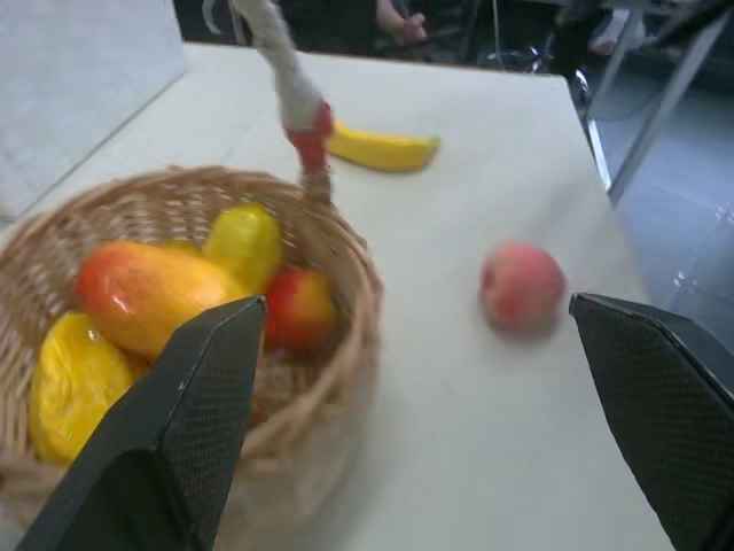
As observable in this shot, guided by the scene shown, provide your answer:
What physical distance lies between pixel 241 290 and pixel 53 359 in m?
0.100

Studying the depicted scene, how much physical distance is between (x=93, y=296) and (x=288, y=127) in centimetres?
13.1

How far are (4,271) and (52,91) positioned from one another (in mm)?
271

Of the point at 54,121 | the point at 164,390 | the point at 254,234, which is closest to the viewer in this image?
the point at 164,390

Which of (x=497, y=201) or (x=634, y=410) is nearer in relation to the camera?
(x=634, y=410)

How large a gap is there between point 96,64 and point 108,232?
11.46 inches

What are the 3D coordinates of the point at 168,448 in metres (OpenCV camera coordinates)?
(-0.025, 0.022, 0.057)

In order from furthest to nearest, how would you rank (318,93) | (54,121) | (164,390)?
(54,121), (318,93), (164,390)

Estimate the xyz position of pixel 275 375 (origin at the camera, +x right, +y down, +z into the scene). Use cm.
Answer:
(-5.8, 6.3, 28.6)

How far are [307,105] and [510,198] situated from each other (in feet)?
0.991

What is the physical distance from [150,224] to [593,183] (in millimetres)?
432

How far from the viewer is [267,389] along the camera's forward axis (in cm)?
27.9

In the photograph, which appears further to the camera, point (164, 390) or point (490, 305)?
point (490, 305)

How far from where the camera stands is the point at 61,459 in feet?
0.676

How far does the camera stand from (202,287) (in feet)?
0.768

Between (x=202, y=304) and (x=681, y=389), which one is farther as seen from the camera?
(x=202, y=304)

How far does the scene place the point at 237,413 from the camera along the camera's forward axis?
8.1cm

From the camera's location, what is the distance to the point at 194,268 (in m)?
0.242

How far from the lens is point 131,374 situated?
0.236 meters

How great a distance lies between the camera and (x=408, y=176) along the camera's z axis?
1.536ft

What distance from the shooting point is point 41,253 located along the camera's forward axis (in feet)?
0.839

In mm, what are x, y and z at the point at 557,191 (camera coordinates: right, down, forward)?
(198, -89, 467)

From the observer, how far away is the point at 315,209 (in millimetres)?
256
